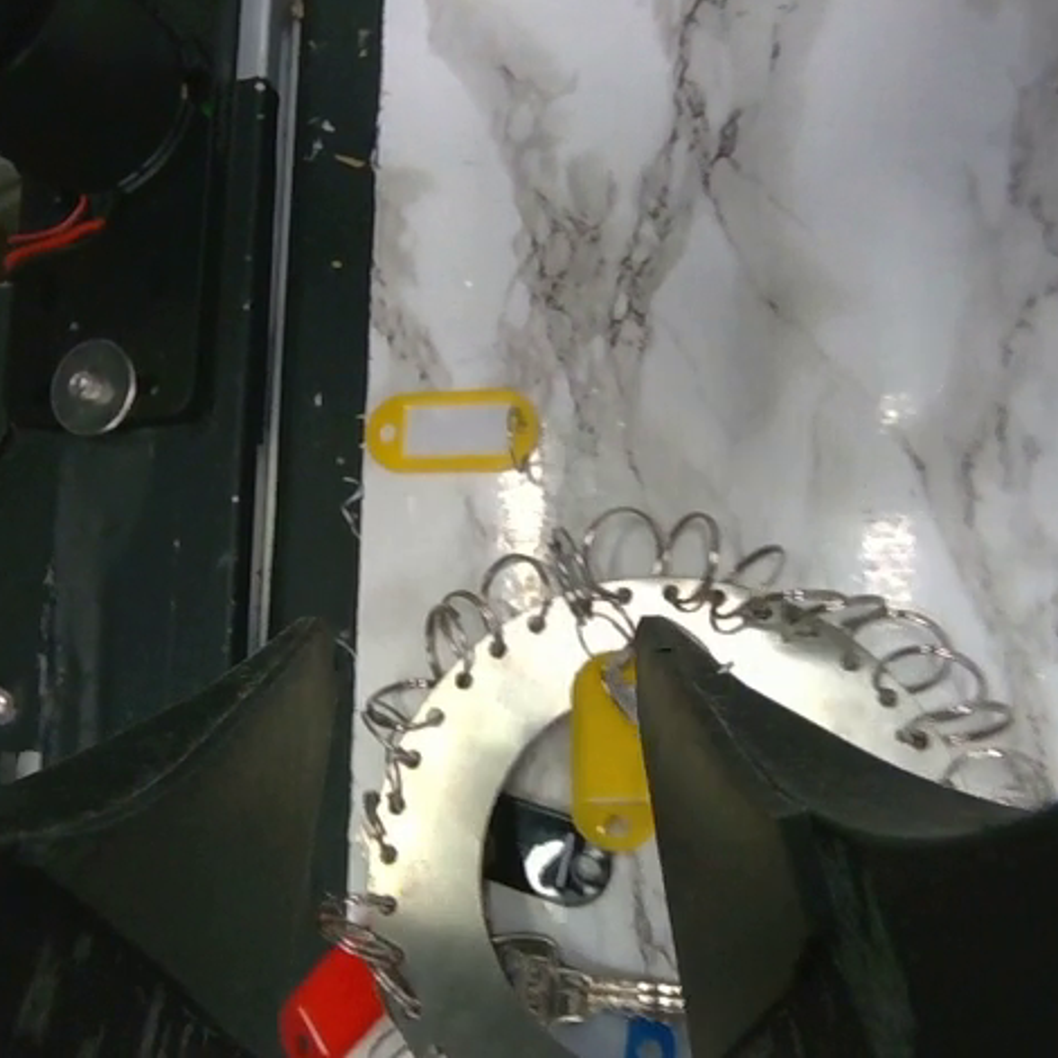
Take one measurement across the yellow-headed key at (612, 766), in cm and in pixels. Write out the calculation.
Actual size ≈ 4.7 cm
Edge pixels: (612, 653), (612, 849)
Size in the image = 849 - 653 = 196 px
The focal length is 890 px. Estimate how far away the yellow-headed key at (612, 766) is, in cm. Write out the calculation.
Depth = focal length * actual size / size in the image = 890 * 4.7 / 196 = 21.3 cm
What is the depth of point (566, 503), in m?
0.233
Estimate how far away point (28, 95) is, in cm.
22.8
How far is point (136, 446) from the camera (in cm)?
26.9
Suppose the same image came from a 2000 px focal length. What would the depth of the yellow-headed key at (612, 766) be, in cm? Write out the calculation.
Depth = focal length * actual size / size in the image = 2000 * 4.7 / 196 = 48.0 cm
